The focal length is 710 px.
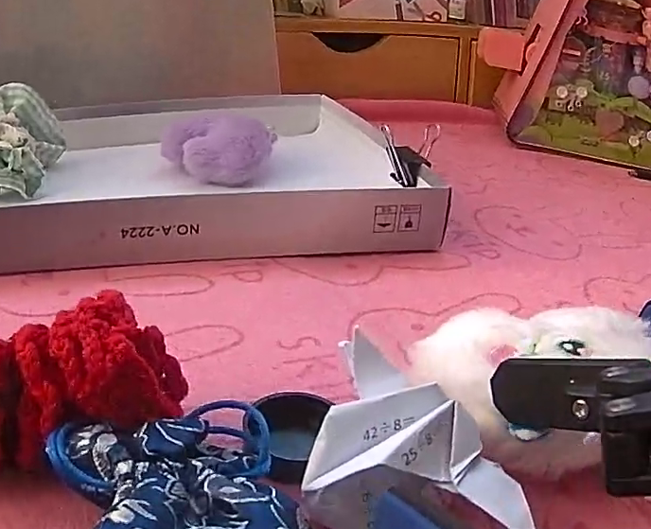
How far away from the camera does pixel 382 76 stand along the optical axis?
0.643 m

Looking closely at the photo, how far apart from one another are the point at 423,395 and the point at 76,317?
0.098 meters

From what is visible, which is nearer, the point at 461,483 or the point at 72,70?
the point at 461,483

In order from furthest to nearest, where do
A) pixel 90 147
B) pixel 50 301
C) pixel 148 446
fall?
pixel 90 147 → pixel 50 301 → pixel 148 446

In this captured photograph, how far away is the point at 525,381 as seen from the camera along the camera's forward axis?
18.6 centimetres

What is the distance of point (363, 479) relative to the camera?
6.71 inches

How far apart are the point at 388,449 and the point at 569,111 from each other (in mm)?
487

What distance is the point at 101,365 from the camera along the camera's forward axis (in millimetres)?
172

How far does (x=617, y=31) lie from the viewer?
1.821 ft

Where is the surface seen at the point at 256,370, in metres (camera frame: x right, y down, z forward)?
(-0.025, 0.039, 0.256)

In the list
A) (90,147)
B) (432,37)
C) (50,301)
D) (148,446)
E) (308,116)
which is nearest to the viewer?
(148,446)

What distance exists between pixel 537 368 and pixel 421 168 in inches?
8.95

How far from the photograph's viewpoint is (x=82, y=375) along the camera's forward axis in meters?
0.174

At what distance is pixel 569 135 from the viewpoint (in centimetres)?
58.7

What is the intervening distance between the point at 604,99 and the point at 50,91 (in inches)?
18.15

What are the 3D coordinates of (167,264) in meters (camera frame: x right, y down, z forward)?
(-0.074, 0.000, 0.329)

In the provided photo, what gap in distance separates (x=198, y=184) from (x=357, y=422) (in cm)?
28.1

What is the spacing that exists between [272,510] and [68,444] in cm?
5.7

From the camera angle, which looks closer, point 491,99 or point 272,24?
point 272,24

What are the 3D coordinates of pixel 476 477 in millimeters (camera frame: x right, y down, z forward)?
(40, 53, 173)

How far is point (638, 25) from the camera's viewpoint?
1.812 ft

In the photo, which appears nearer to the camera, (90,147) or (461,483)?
(461,483)

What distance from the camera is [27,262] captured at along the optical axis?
0.308m
